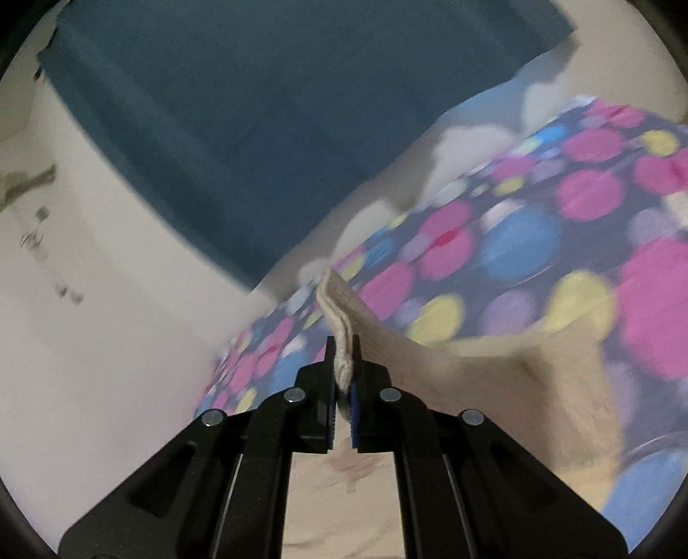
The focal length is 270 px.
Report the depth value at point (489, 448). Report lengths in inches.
The camera is 2.1 inches from point (489, 448).
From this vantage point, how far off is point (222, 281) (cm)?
Looks like 98.2 centimetres.
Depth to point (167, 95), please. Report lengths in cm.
46.9 centimetres.
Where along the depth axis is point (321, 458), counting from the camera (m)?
I'd estimate 0.326 metres.
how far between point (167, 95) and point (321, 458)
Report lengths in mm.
897 millimetres or so.
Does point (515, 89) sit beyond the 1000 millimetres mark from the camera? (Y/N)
N
